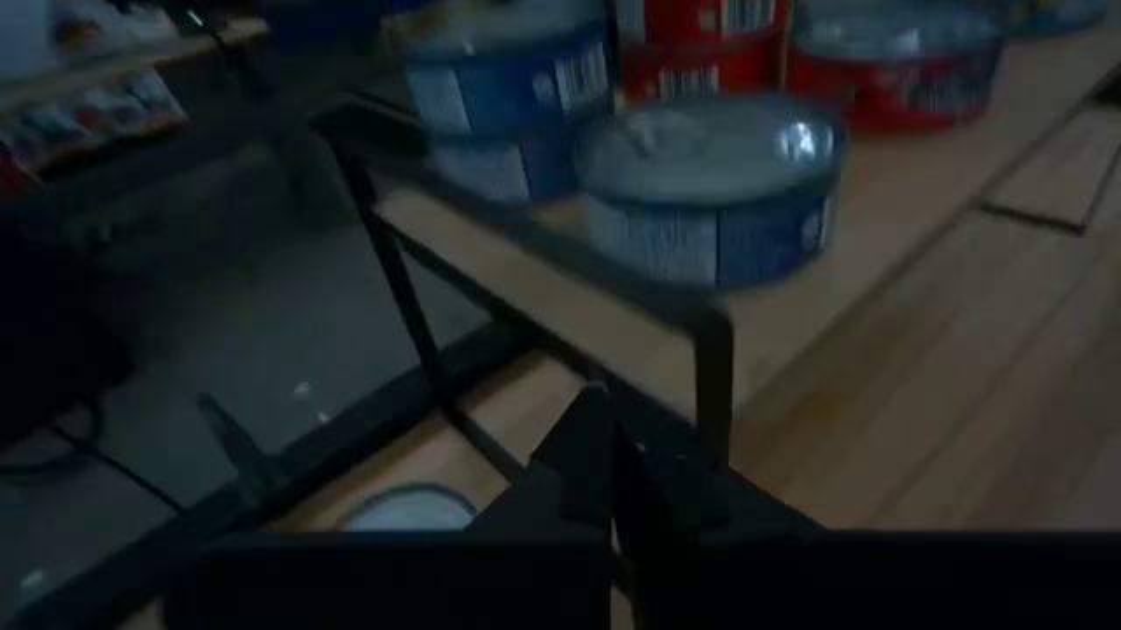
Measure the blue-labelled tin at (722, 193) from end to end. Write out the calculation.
Physical size ≈ 7.5 cm
Edges: (585, 203), (834, 185)
Size in the image = sqrt((834 - 585)^2 + (203 - 185)^2) = 250 px
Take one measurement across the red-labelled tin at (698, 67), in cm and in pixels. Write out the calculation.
Physical size ≈ 7.5 cm
Edges: (623, 74), (778, 60)
Size in the image = sqrt((778 - 623)^2 + (74 - 60)^2) = 156 px
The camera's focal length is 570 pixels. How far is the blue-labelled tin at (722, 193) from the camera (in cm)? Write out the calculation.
Depth = focal length * physical size / size in the image = 570 * 7.5 / 250 = 17.1 cm
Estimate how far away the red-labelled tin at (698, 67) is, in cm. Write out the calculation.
Depth = focal length * physical size / size in the image = 570 * 7.5 / 156 = 27.4 cm
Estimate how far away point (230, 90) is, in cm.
235.8
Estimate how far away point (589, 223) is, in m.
0.195
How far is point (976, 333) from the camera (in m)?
0.338
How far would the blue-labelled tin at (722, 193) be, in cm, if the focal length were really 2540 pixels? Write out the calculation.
Depth = focal length * physical size / size in the image = 2540 * 7.5 / 250 = 76.2 cm
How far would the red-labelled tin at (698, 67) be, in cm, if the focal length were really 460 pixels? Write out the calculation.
Depth = focal length * physical size / size in the image = 460 * 7.5 / 156 = 22.1 cm
